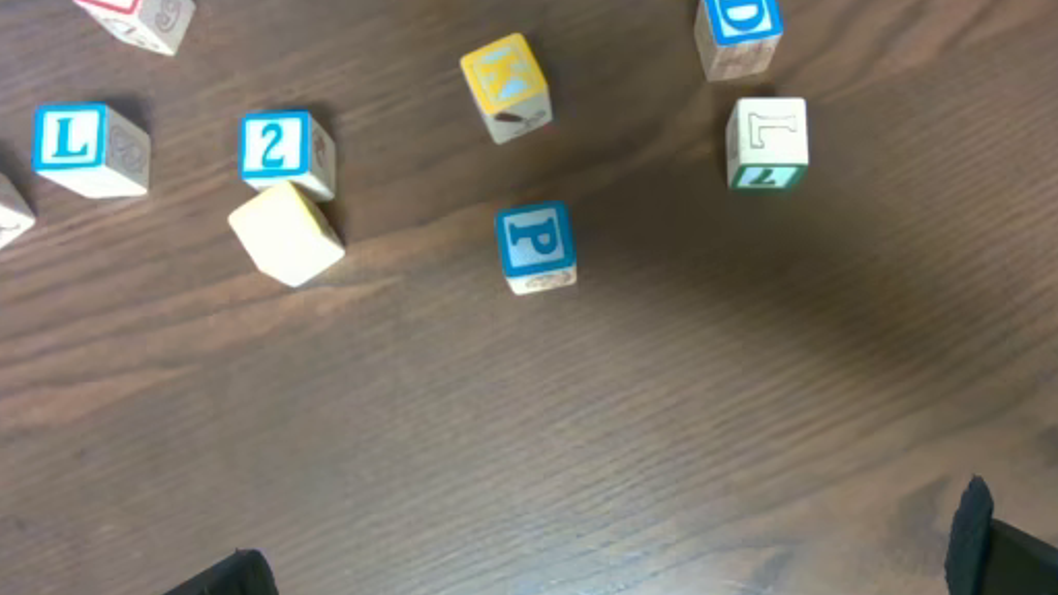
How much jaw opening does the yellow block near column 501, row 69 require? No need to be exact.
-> 1 inch.
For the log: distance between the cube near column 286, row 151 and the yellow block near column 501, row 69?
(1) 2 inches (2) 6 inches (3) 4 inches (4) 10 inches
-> 3
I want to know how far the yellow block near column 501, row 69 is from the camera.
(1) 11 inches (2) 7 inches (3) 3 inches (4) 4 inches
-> 1
